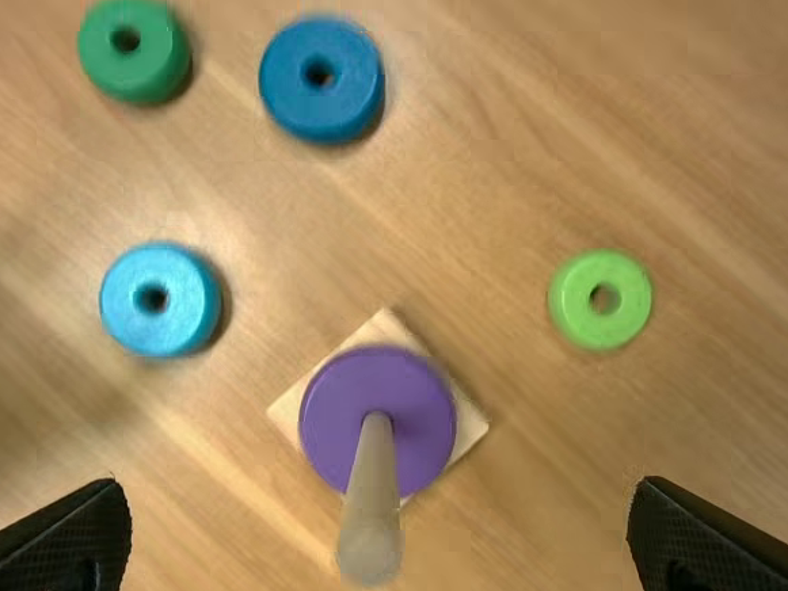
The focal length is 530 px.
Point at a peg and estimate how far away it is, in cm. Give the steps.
Pixel: (372, 483)
Edge pixels: (343, 500), (399, 500)
Size in the image = 399 - 343 = 56 px
True size: about 1.5 cm
Depth = focal length * true size / size in the image = 530 * 1.5 / 56 = 14.2 cm
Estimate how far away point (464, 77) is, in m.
0.292
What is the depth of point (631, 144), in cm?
29.1
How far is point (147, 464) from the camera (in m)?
0.292
